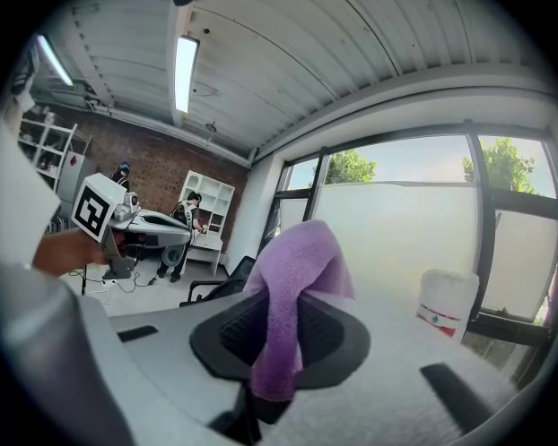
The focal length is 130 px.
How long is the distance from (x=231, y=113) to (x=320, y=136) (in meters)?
1.477

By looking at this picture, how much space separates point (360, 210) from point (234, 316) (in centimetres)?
140.7

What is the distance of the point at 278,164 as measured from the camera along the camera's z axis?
2.366 meters

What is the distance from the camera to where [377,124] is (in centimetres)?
95.8

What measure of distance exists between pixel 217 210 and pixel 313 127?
7.763 feet

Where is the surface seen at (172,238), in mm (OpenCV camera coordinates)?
(-178, 27, 193)

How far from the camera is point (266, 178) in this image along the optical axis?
2287 mm

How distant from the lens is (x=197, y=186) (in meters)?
2.402

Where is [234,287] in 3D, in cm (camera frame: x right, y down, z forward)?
(-33.2, 48.0, 93.3)

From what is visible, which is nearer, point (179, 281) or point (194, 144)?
point (179, 281)

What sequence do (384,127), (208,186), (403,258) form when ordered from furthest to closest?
(208,186) > (384,127) > (403,258)

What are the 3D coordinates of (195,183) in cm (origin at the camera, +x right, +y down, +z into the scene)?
(-166.5, -78.6, 238.0)

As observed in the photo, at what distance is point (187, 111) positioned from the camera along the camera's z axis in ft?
4.421

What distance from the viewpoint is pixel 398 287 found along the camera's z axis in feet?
2.536

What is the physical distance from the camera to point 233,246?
284.1 centimetres

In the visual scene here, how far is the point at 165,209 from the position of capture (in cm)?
234.3

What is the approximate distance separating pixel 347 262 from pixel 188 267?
288.6 centimetres

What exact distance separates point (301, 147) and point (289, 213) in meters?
1.059

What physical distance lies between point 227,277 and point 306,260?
9.564 ft

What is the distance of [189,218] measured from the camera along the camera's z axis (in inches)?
66.58

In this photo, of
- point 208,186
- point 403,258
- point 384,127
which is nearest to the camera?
point 403,258

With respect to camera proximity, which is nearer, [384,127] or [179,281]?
[384,127]

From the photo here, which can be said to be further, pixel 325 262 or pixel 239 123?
pixel 239 123
